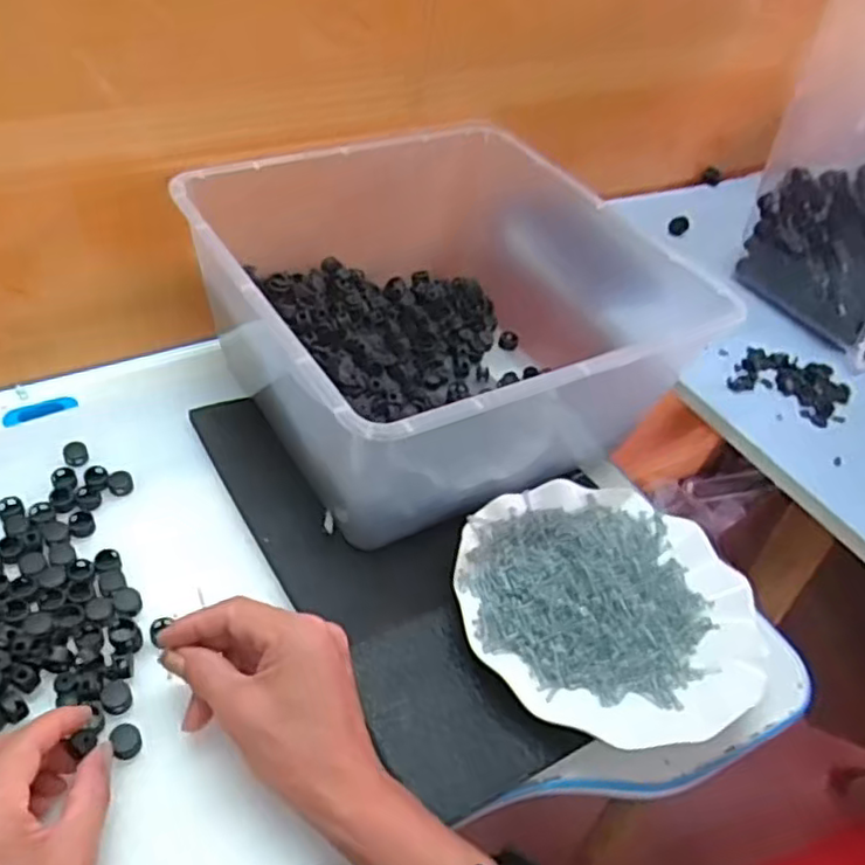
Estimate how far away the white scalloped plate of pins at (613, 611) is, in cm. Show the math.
Endpoints: (462, 613), (758, 613)
Physical span ≈ 18.6 cm
Apparent span = 758 - 462 = 296 px
Focal length ≈ 760 px
Distance = focal length × physical span / apparent span = 760 × 18.6 / 296 = 47.8 cm
